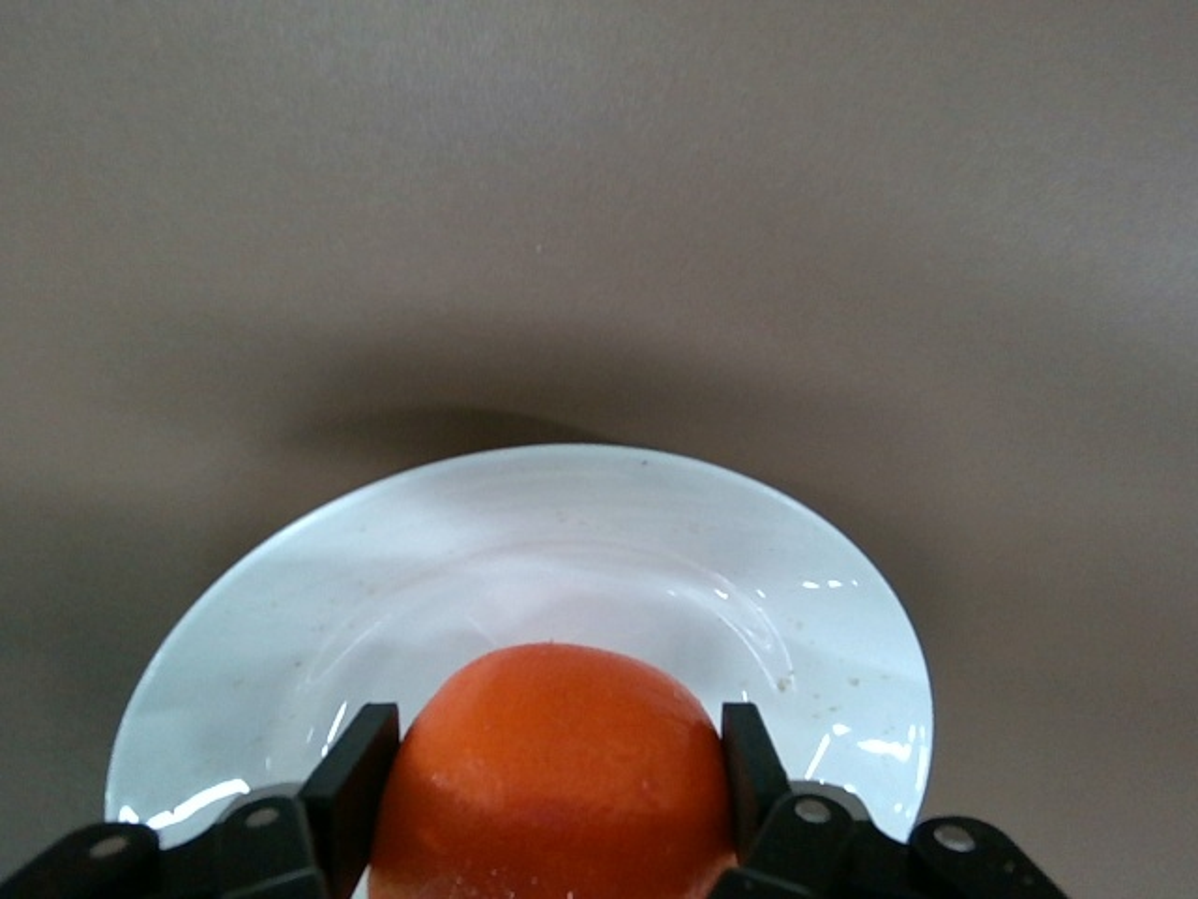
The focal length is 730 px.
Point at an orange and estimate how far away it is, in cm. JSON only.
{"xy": [558, 768], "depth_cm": 12.5}
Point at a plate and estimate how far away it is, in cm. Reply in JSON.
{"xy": [667, 560], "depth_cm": 20.4}
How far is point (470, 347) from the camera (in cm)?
18.7
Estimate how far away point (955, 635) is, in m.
0.249
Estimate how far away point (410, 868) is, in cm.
12.1
